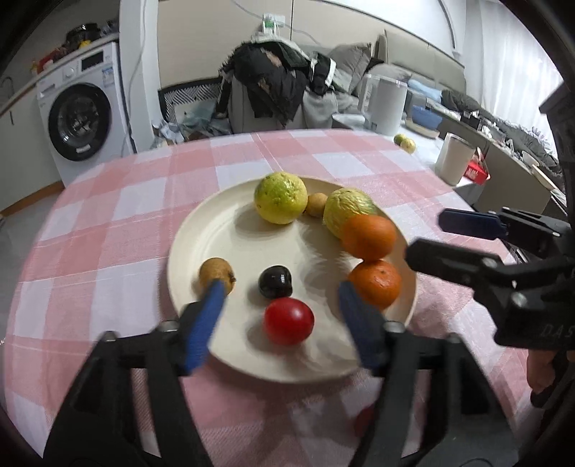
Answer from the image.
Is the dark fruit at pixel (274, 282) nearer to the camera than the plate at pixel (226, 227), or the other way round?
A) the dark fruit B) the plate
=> A)
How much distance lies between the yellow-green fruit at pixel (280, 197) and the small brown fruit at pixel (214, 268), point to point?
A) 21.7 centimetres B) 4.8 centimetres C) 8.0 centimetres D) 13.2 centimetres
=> C)
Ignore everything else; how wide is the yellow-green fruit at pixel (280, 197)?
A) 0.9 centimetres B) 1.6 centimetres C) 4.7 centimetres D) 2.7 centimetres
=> C)
